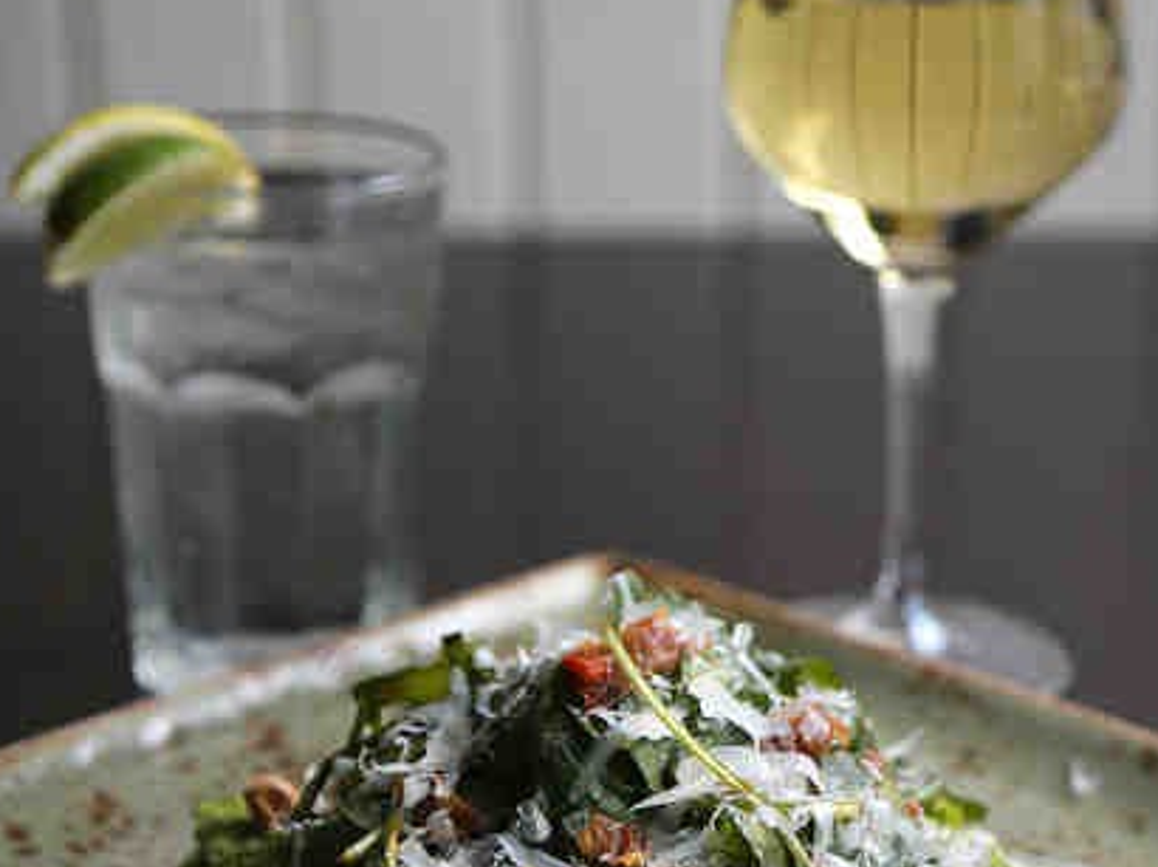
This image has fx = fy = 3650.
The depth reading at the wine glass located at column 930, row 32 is 80.7 centimetres.
